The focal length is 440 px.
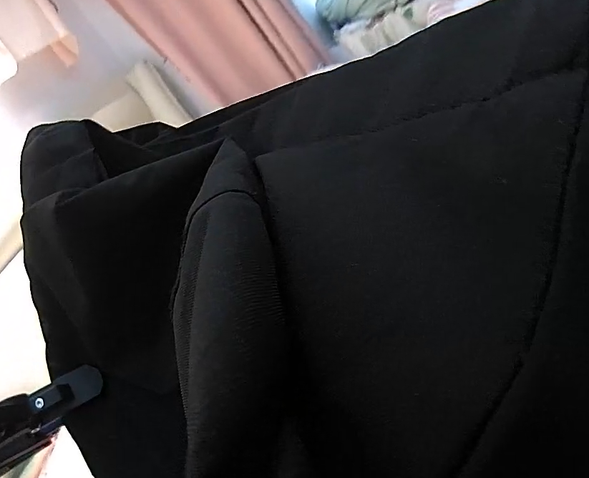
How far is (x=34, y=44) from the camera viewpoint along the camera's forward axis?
1.41 m

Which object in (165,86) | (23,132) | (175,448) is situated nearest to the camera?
(175,448)

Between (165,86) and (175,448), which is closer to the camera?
(175,448)

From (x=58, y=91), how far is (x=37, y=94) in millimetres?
110

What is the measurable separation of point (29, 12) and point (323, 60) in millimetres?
1291

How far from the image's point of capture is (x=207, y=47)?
5.817 ft

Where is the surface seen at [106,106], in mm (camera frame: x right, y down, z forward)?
(-865, -612, 1837)

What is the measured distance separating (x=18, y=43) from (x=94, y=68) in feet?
1.66

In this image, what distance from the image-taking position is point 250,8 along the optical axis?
63.31 inches

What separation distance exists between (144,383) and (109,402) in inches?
0.77

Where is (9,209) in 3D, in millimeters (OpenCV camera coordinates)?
(-999, -125, 1312)

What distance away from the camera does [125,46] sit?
1859 mm

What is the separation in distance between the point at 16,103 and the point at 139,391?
70.44 inches

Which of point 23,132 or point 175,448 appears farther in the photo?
point 23,132

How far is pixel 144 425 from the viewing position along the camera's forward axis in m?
0.16

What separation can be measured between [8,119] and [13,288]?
0.70 m

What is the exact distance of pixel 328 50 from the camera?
5.874 ft

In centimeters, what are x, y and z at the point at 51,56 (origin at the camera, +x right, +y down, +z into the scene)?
(-110.1, -82.6, 164.1)

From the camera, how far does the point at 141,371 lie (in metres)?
0.17

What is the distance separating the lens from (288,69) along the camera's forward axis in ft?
5.71

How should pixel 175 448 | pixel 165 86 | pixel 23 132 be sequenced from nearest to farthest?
pixel 175 448
pixel 23 132
pixel 165 86

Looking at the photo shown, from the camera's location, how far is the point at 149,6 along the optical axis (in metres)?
1.70
